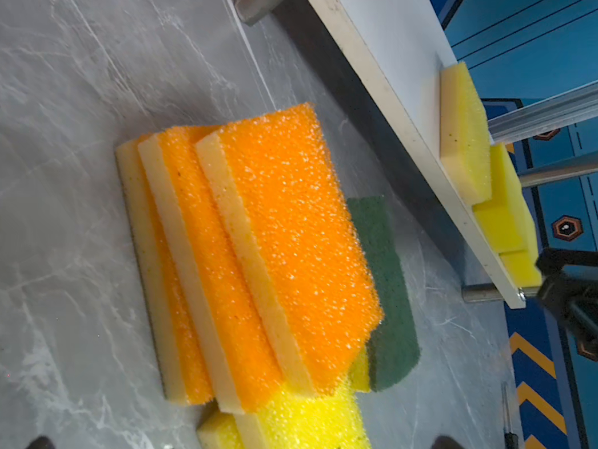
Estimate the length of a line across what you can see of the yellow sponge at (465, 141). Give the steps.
Actual size ≈ 13.0 cm
Endpoints: (464, 63), (466, 203)
Size in pixels = √((466 - 464)² + (203 - 63)²) = 140 px
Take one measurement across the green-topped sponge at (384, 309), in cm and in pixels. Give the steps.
Actual size ≈ 11.7 cm
Endpoints: (383, 197), (385, 388)
Size in pixels = √((385 - 383)² + (388 - 197)²) = 191 px
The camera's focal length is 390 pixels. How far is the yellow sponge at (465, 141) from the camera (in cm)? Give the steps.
Depth = focal length · actual size / size in pixels = 390 · 13.0 / 140 = 36.2 cm
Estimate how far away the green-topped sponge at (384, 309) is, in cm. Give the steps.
Depth = focal length · actual size / size in pixels = 390 · 11.7 / 191 = 23.9 cm
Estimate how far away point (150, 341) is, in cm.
18.0
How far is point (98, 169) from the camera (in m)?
0.177
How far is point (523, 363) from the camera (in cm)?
70.3
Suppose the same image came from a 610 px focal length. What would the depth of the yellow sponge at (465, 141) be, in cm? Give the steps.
Depth = focal length · actual size / size in pixels = 610 · 13.0 / 140 = 56.6 cm
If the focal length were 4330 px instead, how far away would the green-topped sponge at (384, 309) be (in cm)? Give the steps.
Depth = focal length · actual size / size in pixels = 4330 · 11.7 / 191 = 265.2 cm
